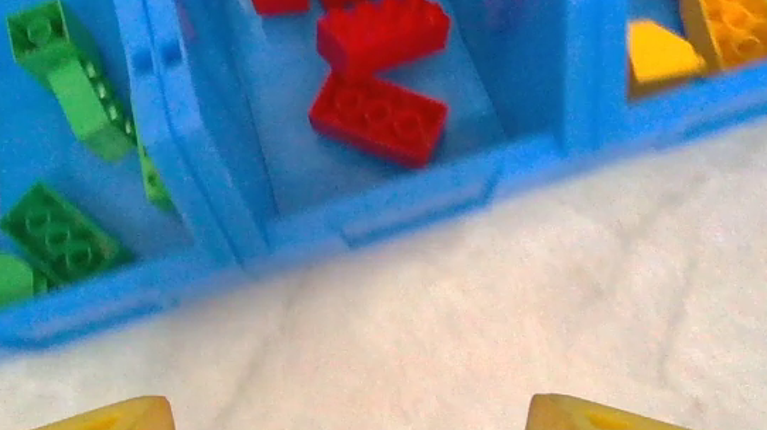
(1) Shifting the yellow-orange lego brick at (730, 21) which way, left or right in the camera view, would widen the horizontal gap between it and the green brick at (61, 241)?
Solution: right
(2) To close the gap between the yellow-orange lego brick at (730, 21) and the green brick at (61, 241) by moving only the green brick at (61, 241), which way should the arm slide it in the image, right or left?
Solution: right
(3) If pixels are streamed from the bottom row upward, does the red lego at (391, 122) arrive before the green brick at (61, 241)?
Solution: no
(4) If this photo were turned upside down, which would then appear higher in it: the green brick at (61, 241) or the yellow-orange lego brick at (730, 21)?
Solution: the green brick
